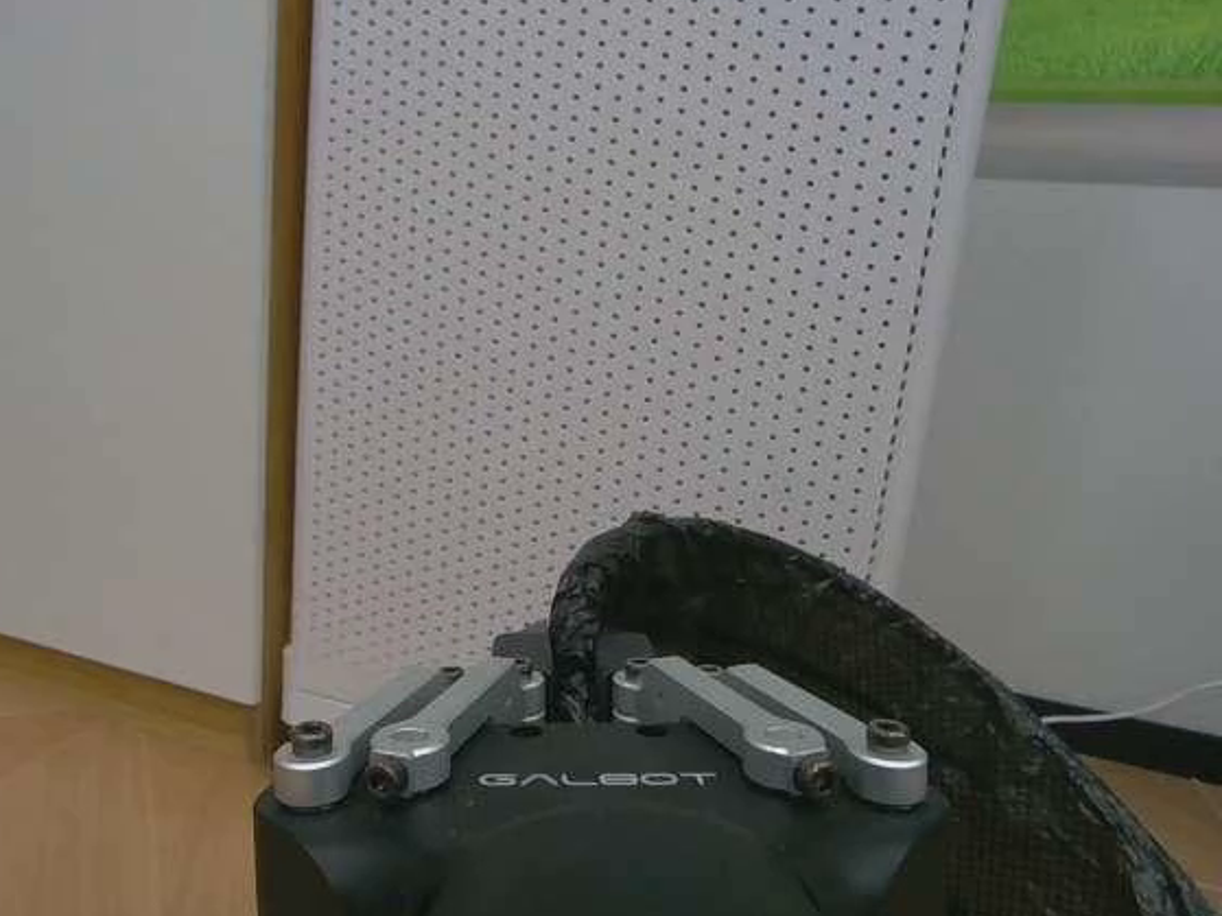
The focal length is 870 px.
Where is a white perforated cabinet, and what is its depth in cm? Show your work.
Pixel: (632, 287)
Edges: (304, 299), (937, 314)
Size in pixels = sqrt((937 - 304)^2 + (314 - 299)^2) = 633 px
Real size ≈ 53.7 cm
Distance = focal length * real size / size in pixels = 870 * 53.7 / 633 = 73.8 cm
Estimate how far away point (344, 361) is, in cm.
79.9
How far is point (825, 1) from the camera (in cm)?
61.5
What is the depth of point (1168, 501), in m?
1.016
